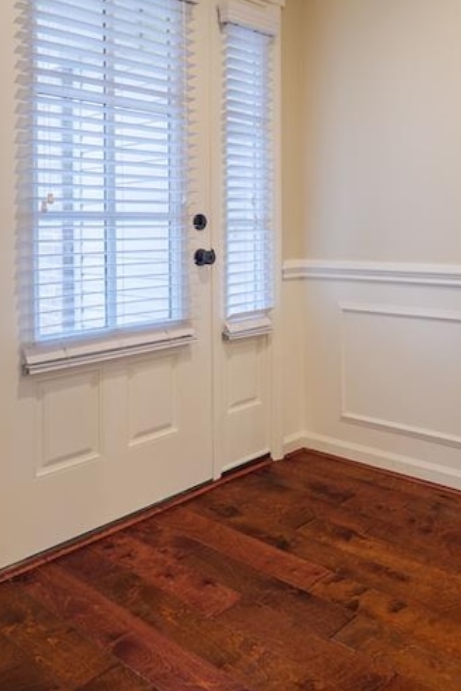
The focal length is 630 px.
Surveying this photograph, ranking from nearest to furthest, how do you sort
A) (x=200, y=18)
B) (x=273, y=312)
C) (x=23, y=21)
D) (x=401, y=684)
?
(x=401, y=684), (x=23, y=21), (x=200, y=18), (x=273, y=312)

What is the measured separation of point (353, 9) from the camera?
2.70m

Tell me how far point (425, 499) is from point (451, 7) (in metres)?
2.04

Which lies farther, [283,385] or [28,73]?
[283,385]

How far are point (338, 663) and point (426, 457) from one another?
1.25m

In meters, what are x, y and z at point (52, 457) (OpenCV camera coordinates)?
(-0.59, 0.35, 2.36)

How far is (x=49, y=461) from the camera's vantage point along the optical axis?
2.35 meters

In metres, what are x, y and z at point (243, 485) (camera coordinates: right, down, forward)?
(0.07, 0.57, 2.88)

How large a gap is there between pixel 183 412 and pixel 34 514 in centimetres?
66

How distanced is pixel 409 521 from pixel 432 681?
0.84 m

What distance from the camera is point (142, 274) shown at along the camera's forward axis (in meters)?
2.46

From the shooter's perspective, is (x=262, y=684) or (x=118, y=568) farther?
(x=118, y=568)

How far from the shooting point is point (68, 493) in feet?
7.92

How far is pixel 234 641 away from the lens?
1.88 metres

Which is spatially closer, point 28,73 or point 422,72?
point 28,73

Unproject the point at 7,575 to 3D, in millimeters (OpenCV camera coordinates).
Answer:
(-682, 693, 2278)

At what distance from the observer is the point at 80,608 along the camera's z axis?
2.08 metres

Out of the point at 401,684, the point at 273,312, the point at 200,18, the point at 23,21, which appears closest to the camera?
the point at 401,684

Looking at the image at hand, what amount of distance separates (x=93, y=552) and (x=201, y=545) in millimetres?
363

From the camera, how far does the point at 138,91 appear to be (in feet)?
7.55

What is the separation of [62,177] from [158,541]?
1.31 m

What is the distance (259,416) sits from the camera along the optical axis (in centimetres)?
307

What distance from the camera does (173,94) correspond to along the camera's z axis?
2.41 meters
